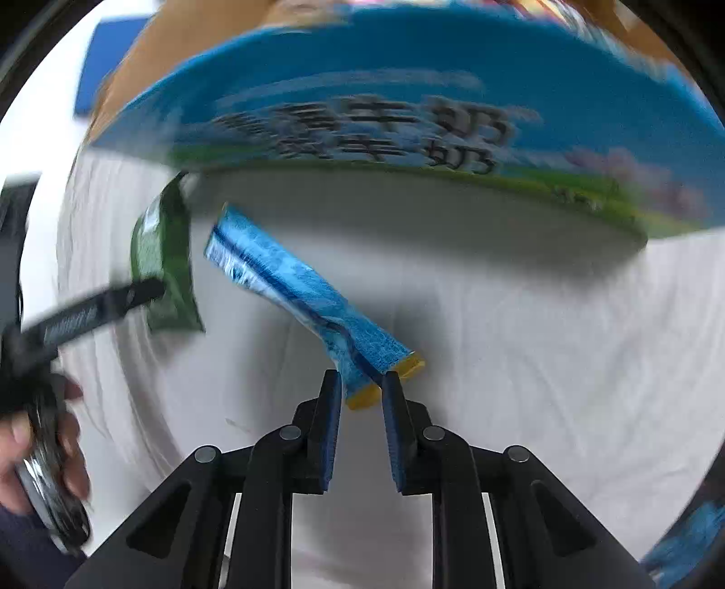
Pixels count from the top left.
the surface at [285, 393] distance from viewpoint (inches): 5.3
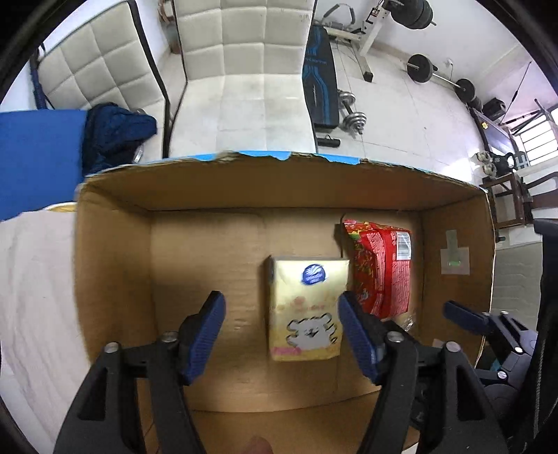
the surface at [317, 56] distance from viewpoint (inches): 35.2
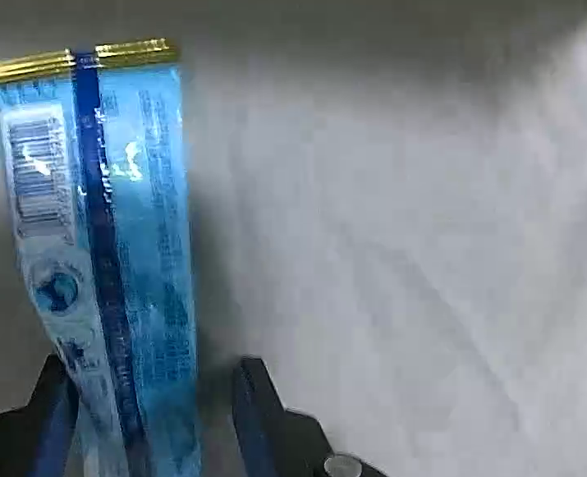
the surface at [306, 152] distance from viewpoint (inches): 4.5
